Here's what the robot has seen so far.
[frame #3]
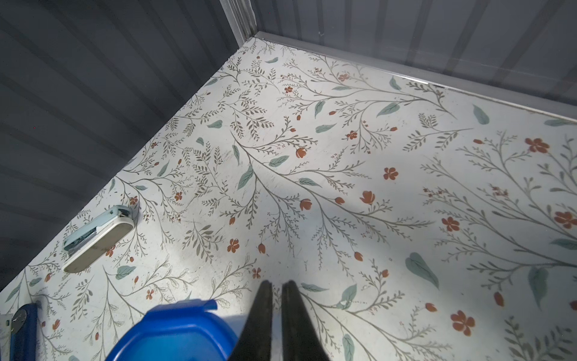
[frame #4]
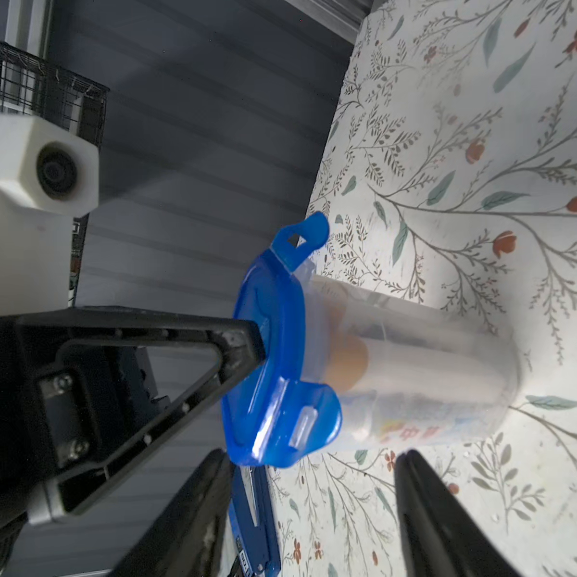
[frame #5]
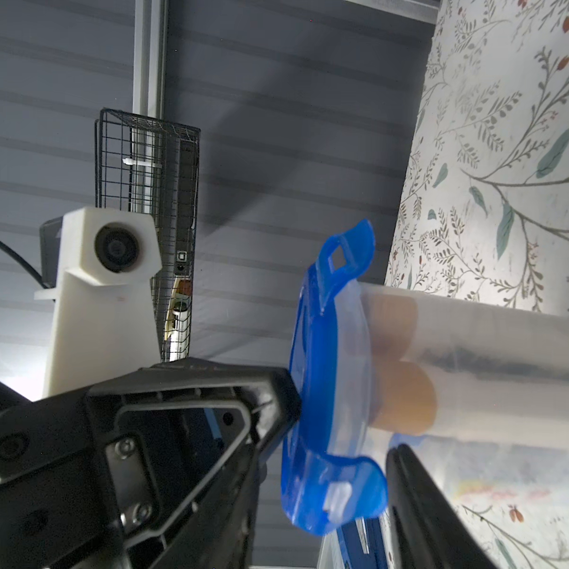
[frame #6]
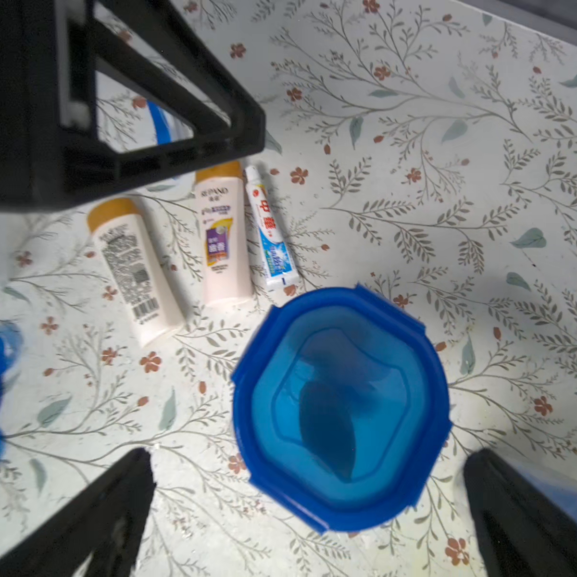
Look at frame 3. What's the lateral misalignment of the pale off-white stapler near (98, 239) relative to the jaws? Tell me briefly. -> Maybe 0.26 m left.
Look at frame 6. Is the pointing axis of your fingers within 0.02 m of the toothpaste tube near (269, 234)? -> No
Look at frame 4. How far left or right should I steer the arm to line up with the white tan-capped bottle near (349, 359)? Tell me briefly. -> Close to 0.01 m right.
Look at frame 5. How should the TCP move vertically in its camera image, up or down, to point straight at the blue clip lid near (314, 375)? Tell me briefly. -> It has to go up to point at the blue clip lid near (314, 375).
